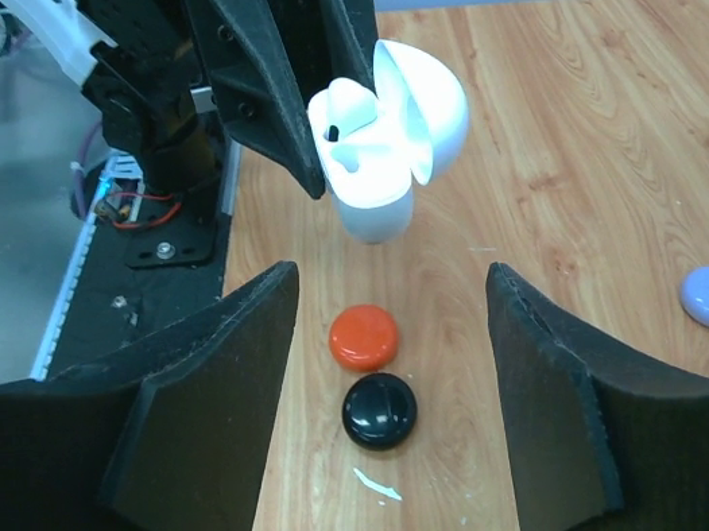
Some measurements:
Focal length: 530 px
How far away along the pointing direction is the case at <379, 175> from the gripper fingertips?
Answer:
10 mm.
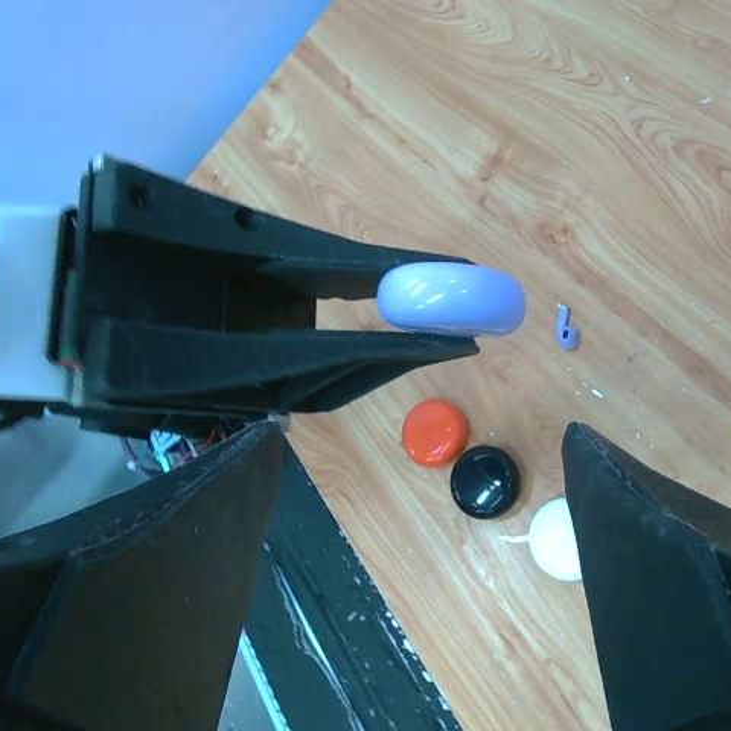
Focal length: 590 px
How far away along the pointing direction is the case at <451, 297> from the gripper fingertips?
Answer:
49 mm.
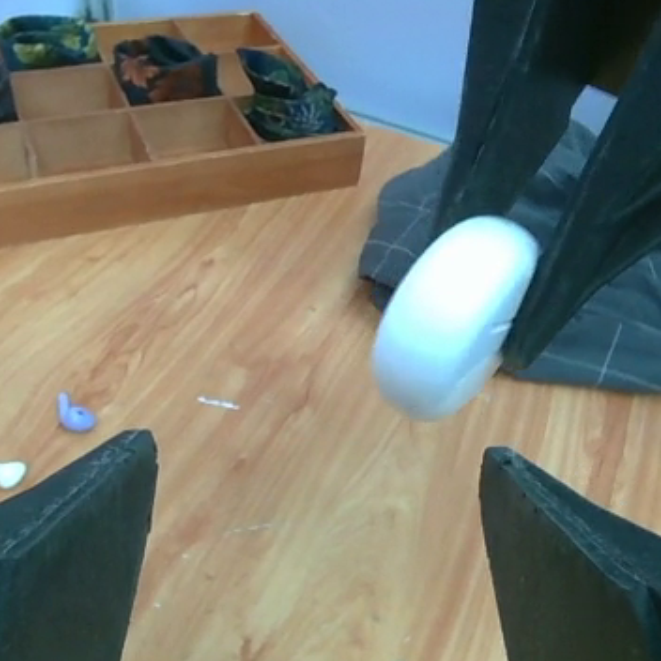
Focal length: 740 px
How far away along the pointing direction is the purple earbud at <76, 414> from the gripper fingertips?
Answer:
164 mm.
